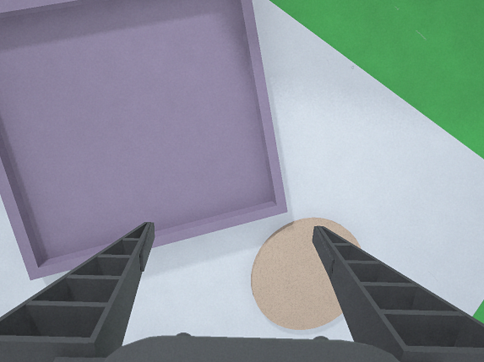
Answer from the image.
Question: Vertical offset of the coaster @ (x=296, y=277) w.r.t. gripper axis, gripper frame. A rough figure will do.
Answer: Down by 9 centimeters.

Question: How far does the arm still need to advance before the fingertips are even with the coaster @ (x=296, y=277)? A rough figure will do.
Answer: 7 centimeters.

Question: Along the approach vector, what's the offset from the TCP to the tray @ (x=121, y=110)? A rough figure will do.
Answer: 7 centimeters.

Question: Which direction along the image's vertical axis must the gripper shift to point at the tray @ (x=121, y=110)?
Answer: Up.

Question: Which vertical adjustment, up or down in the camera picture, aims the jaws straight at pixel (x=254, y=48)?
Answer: Up.

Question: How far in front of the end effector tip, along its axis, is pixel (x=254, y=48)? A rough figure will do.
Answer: 8 centimeters.

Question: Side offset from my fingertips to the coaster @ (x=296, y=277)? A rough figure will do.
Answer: Right by 5 centimeters.

